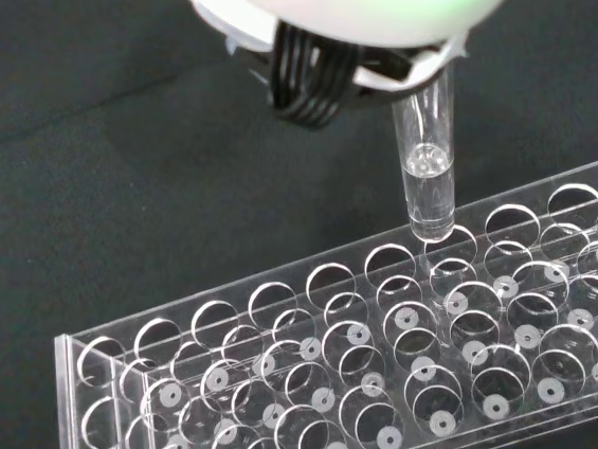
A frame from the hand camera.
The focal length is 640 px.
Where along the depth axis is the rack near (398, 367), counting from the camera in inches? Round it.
12 inches
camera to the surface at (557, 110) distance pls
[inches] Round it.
13 inches
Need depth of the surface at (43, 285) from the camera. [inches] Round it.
14 inches
